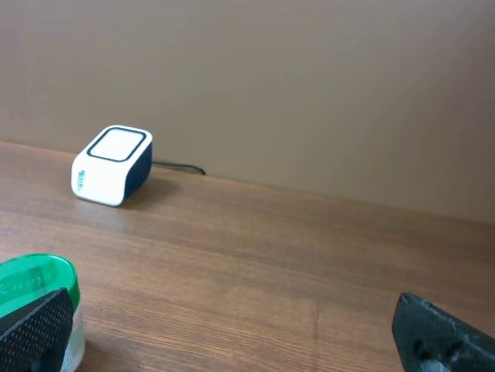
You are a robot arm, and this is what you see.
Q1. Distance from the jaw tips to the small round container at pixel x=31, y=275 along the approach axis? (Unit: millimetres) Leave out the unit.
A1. 115

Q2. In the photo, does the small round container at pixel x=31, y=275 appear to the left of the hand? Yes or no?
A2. yes

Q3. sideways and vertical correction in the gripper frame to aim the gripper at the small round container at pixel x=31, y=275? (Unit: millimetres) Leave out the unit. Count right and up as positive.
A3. -144, -85

